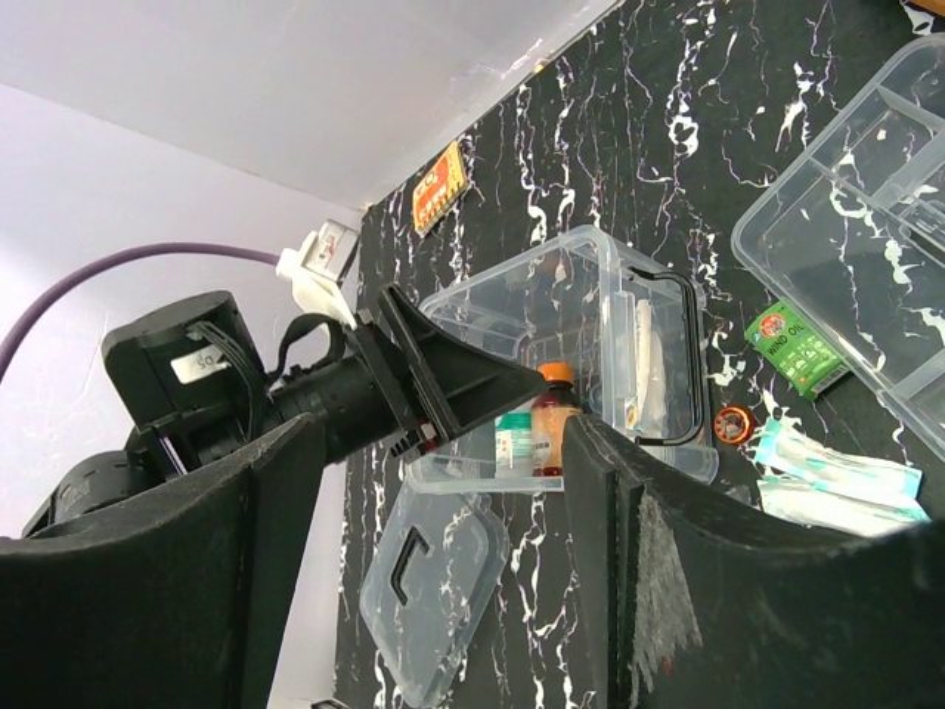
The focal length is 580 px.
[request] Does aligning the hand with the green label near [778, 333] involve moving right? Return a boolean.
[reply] true
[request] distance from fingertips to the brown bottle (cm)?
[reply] about 33.1 cm
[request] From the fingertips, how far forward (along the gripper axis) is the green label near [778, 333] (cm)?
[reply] about 15.5 cm
